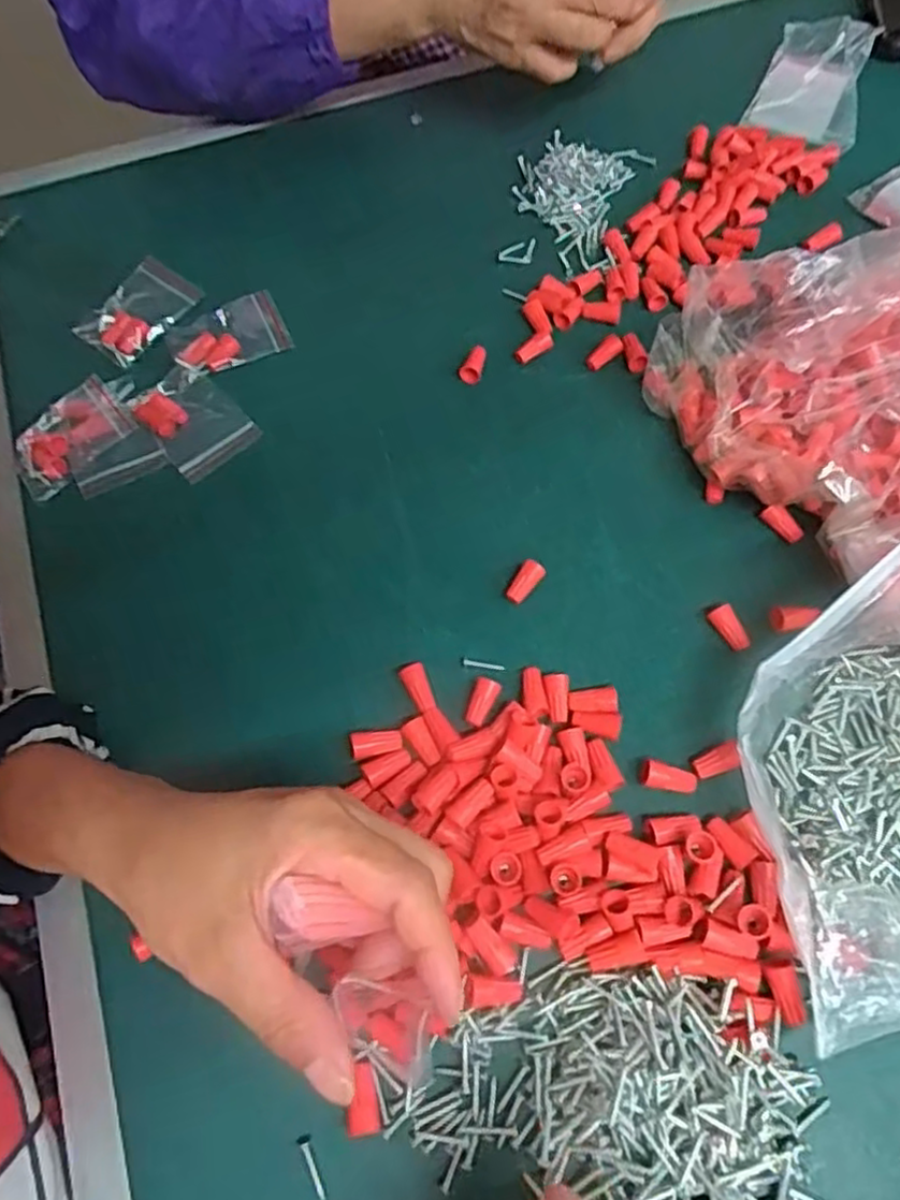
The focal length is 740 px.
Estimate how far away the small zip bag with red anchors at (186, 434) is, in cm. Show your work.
Endpoints: (163, 379), (228, 462)
Actual size ≈ 6.1 cm
Size in pixels = √((228 − 163)² + (462 − 379)²) = 105 px
Depth = focal length × actual size ÷ size in pixels = 740 × 6.1 ÷ 105 = 43.0 cm
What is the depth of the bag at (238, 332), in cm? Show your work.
Endpoints: (172, 357), (283, 320)
Actual size ≈ 7.1 cm
Size in pixels = √((283 − 172)² + (357 − 320)²) = 117 px
Depth = focal length × actual size ÷ size in pixels = 740 × 7.1 ÷ 117 = 44.9 cm
